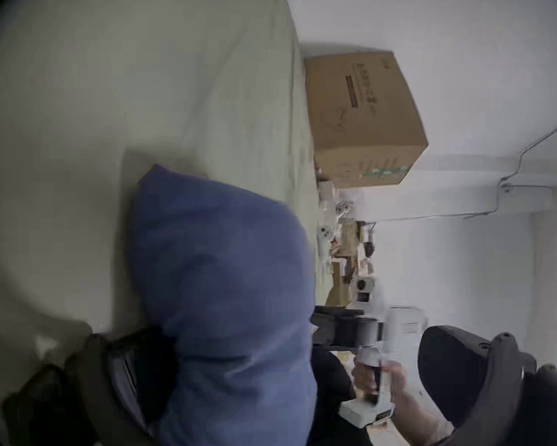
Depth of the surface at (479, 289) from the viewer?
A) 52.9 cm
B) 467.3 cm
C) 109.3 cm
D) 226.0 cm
D)
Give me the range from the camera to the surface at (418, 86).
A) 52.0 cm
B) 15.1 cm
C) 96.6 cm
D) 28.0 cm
C)
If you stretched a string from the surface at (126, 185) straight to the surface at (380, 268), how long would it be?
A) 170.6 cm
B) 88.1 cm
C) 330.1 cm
C)
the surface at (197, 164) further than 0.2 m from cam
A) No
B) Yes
A)
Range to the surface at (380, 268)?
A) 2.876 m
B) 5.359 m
A)
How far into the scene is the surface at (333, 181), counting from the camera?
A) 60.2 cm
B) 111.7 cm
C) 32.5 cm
B)
